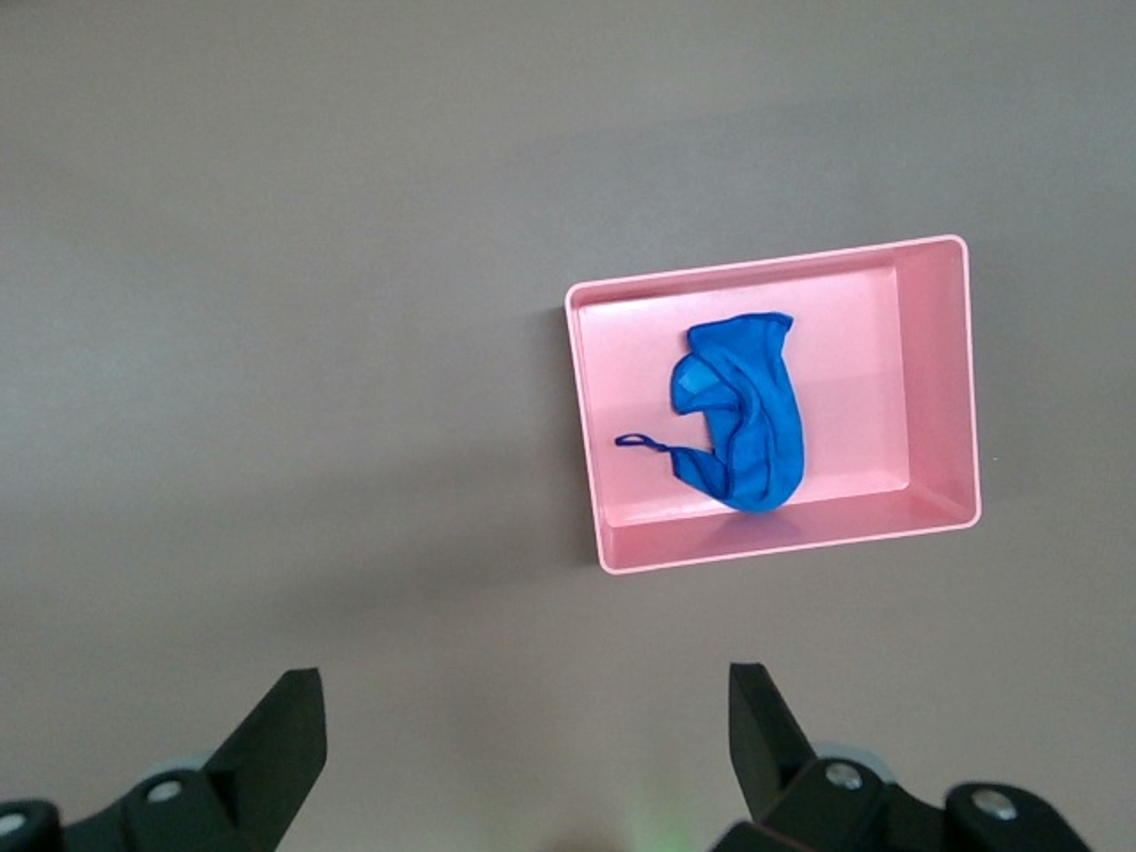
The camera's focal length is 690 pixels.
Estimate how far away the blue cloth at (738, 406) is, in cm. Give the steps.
Actual size ≈ 17.9 cm
Opposite edges: (694, 485), (789, 316)
Size in the image = √((789 - 694)² + (485 - 316)²) = 194 px
Depth = focal length · actual size / size in the image = 690 · 17.9 / 194 = 63.7 cm
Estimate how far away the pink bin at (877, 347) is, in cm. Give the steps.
Actual size ≈ 33.2 cm
Opposite edges: (583, 430), (971, 380)
Size in the image = √((971 - 583)² + (430 - 380)²) = 391 px
Depth = focal length · actual size / size in the image = 690 · 33.2 / 391 = 58.6 cm
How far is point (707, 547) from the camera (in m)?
0.600
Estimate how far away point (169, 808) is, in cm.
10.0
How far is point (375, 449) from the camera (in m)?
0.661
